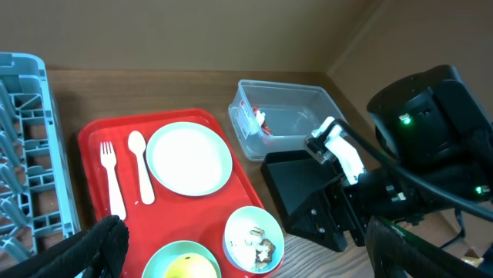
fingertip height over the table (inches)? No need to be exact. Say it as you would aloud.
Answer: fifteen inches
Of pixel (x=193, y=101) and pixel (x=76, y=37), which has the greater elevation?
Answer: pixel (x=76, y=37)
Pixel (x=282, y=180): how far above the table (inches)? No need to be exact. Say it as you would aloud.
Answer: zero inches
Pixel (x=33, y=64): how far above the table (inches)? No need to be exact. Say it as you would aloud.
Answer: three inches
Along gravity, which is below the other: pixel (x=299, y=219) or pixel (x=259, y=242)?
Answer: pixel (x=259, y=242)
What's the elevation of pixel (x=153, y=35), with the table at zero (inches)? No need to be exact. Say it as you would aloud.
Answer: four inches
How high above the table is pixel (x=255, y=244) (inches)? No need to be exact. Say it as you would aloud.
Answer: one inch
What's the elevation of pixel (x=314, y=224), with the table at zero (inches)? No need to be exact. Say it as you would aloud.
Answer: ten inches
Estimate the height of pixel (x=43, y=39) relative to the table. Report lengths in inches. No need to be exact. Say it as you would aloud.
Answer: three inches
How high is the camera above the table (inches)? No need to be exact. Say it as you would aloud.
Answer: eighteen inches
